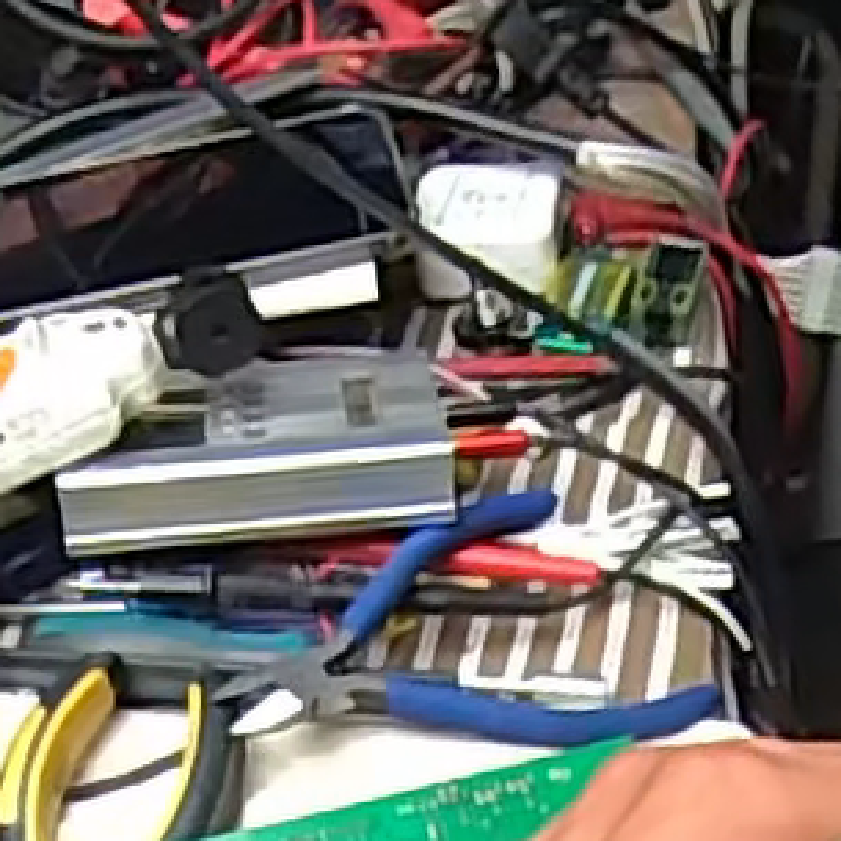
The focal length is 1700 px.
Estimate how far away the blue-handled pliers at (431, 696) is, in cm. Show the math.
Edges: (219, 686), (721, 706)
Actual size parallel to the image plane ≈ 12.8 cm
Apparent size = sqrt((721 - 219)^2 + (706 - 686)^2) = 502 px
Distance = focal length * actual size / apparent size = 1700 * 12.8 / 502 = 43.3 cm
